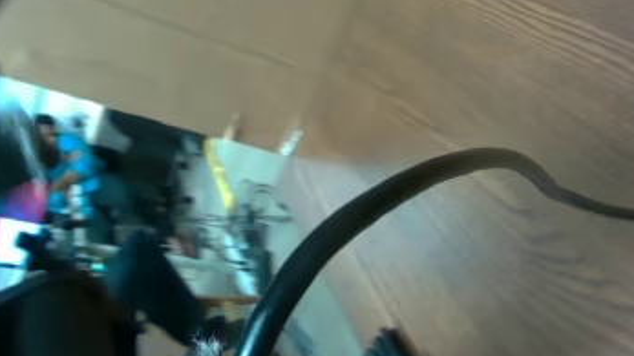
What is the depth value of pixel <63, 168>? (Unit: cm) The camera is 282.9 cm from pixel <63, 168>.
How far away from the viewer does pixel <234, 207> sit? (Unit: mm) It's about 2789 mm away.
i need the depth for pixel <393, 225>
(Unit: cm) Roughly 70.7 cm from the viewpoint.
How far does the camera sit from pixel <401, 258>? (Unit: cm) 68.6 cm or so.
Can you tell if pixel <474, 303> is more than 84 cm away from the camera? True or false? False.
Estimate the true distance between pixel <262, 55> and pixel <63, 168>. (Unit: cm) Best guess: 230.0 cm.
